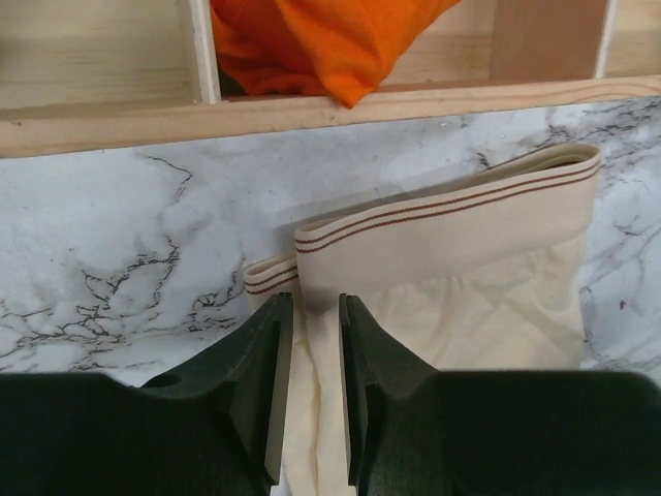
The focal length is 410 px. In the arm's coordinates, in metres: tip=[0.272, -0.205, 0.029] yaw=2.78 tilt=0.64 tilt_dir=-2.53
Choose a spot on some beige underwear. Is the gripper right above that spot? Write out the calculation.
Beige underwear: at (465, 271)
Spot straight below the gripper: (308, 295)
Error right in the picture ≈ 0.072 m
Error up in the picture ≈ -0.001 m
Picture right, in the arm's axes = (cos(yaw), sin(yaw)) = (cos(2.78), sin(2.78)) = (-0.935, 0.354)
Picture up, in the arm's axes = (-sin(yaw), cos(yaw)) = (-0.354, -0.935)
Move = error right · picture right + error up · picture up = 0.072 · (-0.935, 0.354) + (-0.001) · (-0.354, -0.935) = (-0.067, 0.026) m
Target = tip + move = (0.272, -0.205) + (-0.067, 0.026) = (0.205, -0.179) m
Distance to move = √((-0.067)² + 0.026²) = 0.072 m
Lined up (within 0.02 m)? 0.072 ≥ 0.02, so no
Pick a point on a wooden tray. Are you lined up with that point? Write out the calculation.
Wooden tray: at (99, 72)
Spot straight below the gripper: (308, 295)
Error right in the picture ≈ -0.058 m
Error up in the picture ≈ 0.077 m
Picture right, in the arm's axes = (cos(yaw), sin(yaw)) = (cos(2.78), sin(2.78)) = (-0.935, 0.354)
Picture up, in the arm's axes = (-sin(yaw), cos(yaw)) = (-0.354, -0.935)
Move = error right · picture right + error up · picture up = -0.058 · (-0.935, 0.354) + 0.077 · (-0.354, -0.935) = (0.027, -0.093) m
Target = tip + move = (0.272, -0.205) + (0.027, -0.093) = (0.299, -0.298) m
Distance to move = √(0.027² + (-0.093)²) = 0.097 m
Lined up (within 0.02 m)? 0.097 ≥ 0.02, so no
